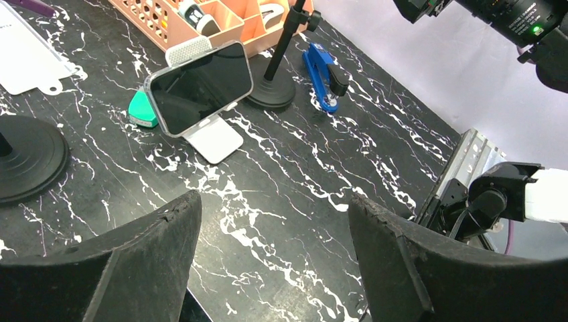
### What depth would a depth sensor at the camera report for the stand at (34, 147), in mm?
Estimated at 326 mm.

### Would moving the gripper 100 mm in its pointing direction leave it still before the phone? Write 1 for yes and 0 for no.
1

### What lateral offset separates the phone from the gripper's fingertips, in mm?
Estimate: 95 mm left.

